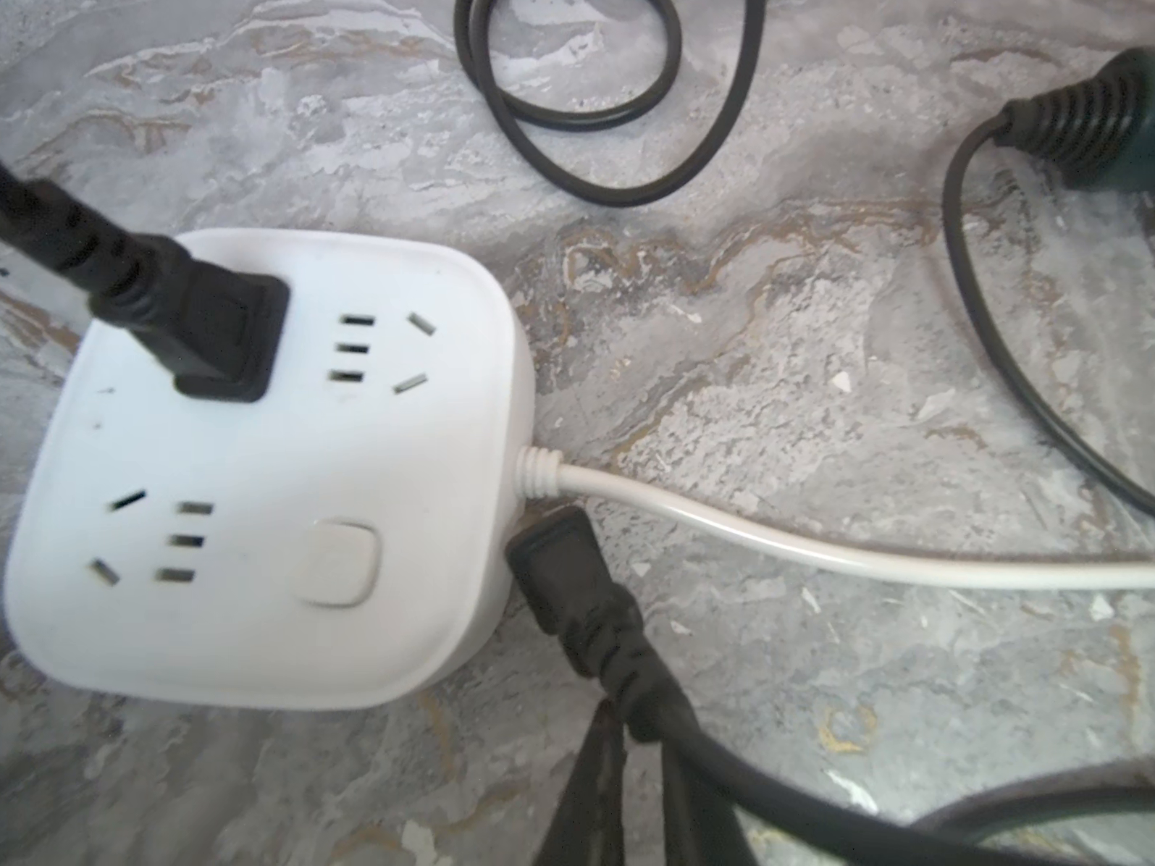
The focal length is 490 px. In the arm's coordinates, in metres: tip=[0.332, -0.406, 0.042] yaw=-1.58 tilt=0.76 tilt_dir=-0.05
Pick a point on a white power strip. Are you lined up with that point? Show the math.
White power strip: at (261, 478)
Spot straight below the gripper: (643, 717)
Gap right in the picture ≈ -0.077 m
Gap up in the picture ≈ 0.043 m
Picture right, in the arm's axes = (cos(yaw), sin(yaw)) = (cos(-1.58), sin(-1.58)) = (-0.009, -1.000)
Picture up, in the arm's axes = (-sin(yaw), cos(yaw)) = (1.000, -0.009)
Move = gap right × picture right + gap up × picture up = -0.077 × (-0.009, -1.000) + 0.043 × (1.000, -0.009) = (0.044, 0.077) m
Goal = tip + move = (0.332, -0.406) + (0.044, 0.077) = (0.376, -0.329) m
Distance to move = √(0.044² + 0.077²) = 0.089 m
Lined up (within 0.02 m)? 0.089 ≥ 0.02, so no
